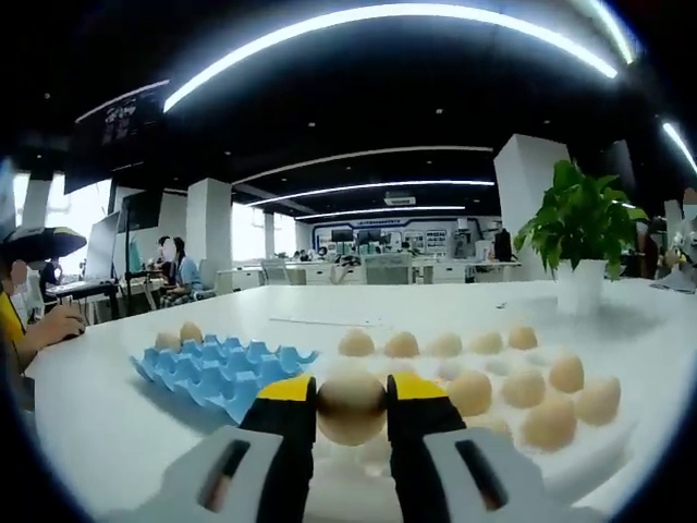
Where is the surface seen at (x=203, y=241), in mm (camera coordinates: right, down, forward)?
(-2756, -538, 3583)

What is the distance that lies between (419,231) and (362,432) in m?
5.27

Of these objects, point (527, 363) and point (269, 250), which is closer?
point (527, 363)

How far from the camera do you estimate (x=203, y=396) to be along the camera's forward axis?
0.503 feet

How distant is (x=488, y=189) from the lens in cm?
454.3

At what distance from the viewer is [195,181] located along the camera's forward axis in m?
3.58

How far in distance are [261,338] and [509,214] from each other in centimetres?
382.0

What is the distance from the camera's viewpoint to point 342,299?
74.9cm

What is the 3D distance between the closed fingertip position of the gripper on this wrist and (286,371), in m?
0.14

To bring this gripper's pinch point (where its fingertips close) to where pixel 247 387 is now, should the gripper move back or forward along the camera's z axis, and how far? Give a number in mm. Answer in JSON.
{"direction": "forward", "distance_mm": 45}

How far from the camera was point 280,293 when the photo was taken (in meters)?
0.90

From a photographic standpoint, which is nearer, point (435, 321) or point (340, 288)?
point (435, 321)

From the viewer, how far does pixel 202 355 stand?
231 mm

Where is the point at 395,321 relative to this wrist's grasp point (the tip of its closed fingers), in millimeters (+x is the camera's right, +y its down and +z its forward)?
(82, 55, 350)

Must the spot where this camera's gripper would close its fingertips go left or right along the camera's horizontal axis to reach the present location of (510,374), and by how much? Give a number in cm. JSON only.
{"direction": "right", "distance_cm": 13.4}

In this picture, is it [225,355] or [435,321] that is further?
[435,321]

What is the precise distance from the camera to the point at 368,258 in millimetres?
2128

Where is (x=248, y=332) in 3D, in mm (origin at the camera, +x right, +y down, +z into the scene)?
(-214, 129, 429)

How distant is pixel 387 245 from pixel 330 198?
1748mm

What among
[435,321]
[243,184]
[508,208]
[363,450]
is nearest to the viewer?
[363,450]

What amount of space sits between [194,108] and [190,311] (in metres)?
2.58

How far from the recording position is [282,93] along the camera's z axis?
1.87 metres

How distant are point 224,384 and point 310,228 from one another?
18.068 feet

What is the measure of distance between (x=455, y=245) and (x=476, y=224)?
2.14 meters

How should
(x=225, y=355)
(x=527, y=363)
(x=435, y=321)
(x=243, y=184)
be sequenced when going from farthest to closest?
(x=243, y=184), (x=435, y=321), (x=225, y=355), (x=527, y=363)

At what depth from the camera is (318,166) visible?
13.181ft

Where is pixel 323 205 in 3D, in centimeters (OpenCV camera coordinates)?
(-67.5, -156.6, 535.1)
